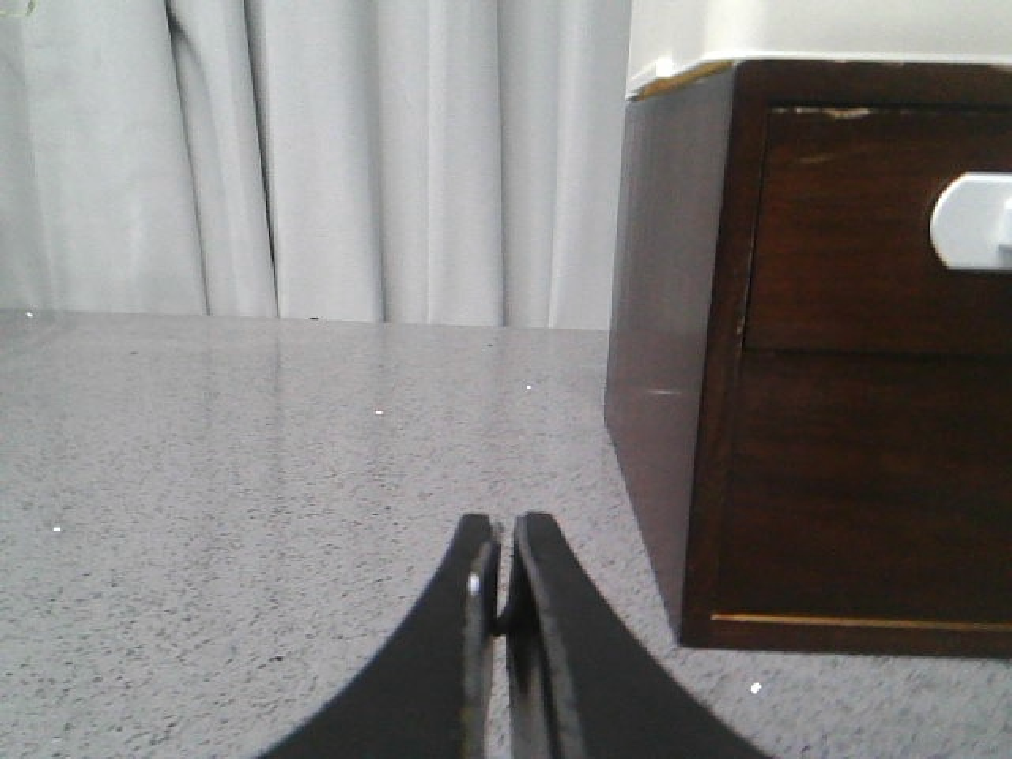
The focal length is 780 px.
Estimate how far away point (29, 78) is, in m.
0.750
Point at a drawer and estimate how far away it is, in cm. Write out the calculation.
Pixel: (848, 272)
Edge pixels: (878, 350), (883, 109)
Size in pixels = sqrt((883 - 878)^2 + (350 - 109)^2) = 241 px
Actual size ≈ 7.9 cm
Distance from the camera = focal length * actual size / size in pixels = 780 * 7.9 / 241 = 25.6 cm
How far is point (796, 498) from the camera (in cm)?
28.1
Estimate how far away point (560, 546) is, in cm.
10.1
